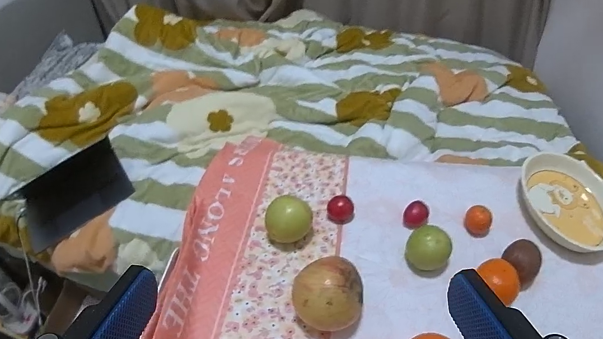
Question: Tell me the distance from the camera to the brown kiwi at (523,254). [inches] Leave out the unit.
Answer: 13.1

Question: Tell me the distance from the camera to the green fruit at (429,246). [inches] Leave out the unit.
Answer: 13.6

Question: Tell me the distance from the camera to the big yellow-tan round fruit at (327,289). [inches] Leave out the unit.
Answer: 11.3

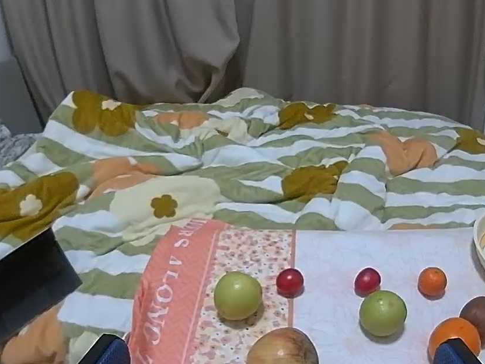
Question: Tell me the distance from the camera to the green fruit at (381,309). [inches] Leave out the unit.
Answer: 14.3

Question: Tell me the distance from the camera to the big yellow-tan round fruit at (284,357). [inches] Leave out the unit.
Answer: 11.6

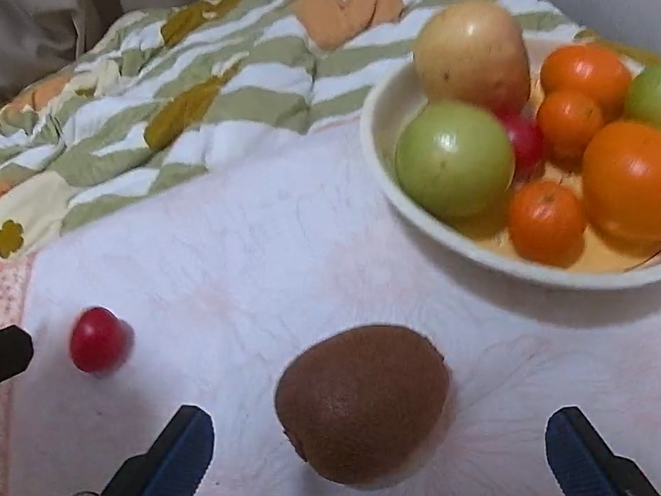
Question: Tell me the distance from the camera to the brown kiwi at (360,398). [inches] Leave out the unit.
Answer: 5.4

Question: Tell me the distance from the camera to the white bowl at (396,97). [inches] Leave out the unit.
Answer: 9.1

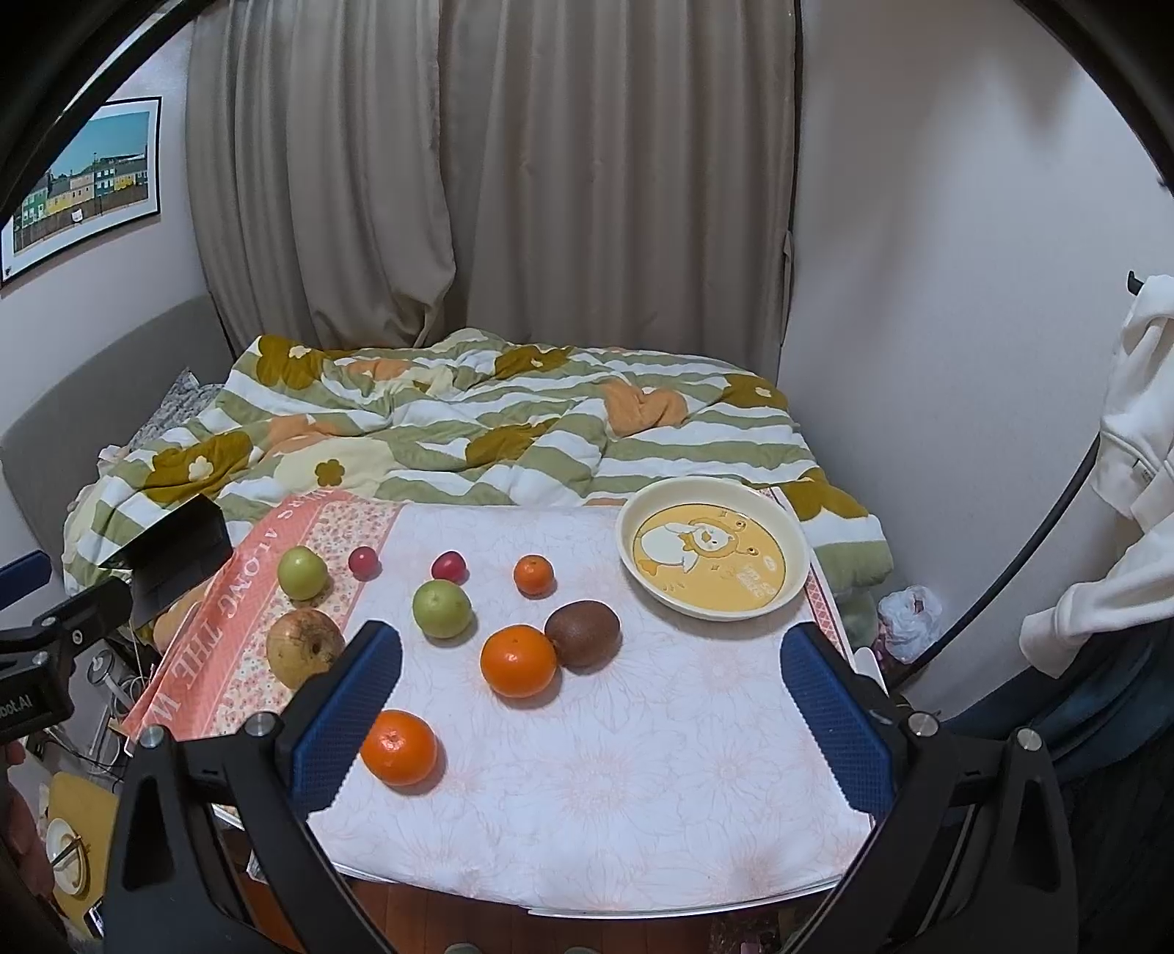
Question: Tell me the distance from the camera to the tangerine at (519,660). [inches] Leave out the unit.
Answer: 12.4

